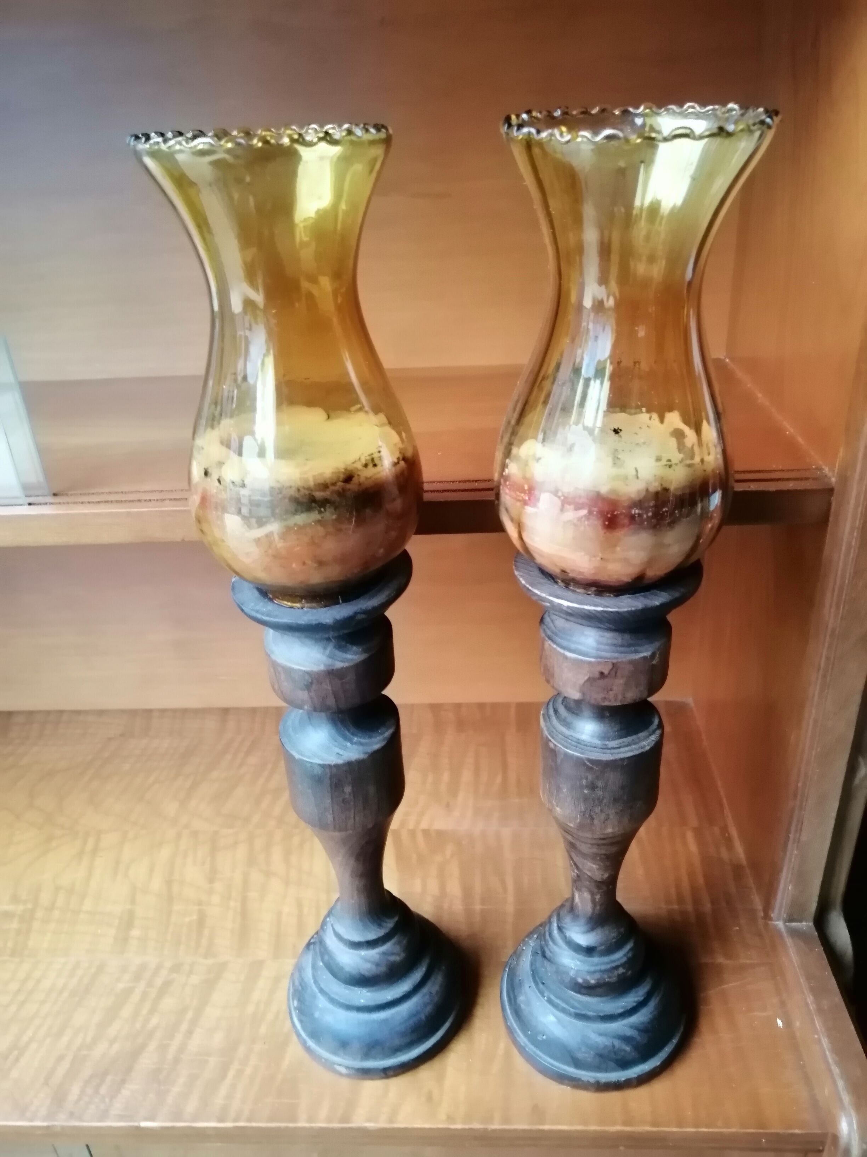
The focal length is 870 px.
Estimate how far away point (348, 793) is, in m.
0.419
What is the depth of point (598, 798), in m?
0.404
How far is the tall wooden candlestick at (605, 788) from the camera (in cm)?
46.1
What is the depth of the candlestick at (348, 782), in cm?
47.6
